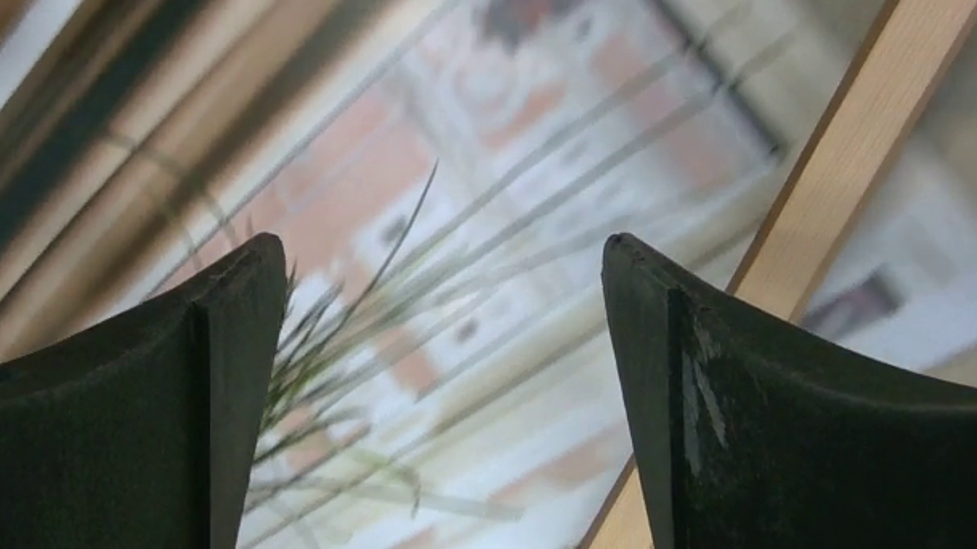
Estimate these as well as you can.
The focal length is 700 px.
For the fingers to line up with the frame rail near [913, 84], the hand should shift twelve centimetres to the right.
